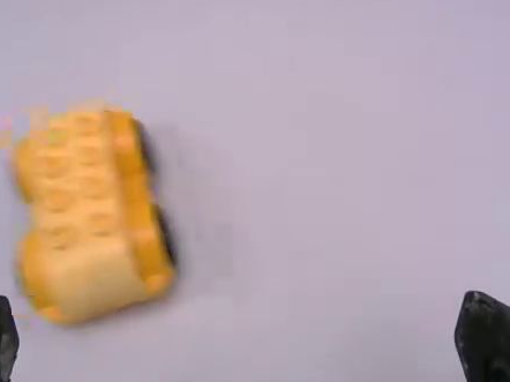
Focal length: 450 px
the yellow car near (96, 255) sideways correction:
2 in left
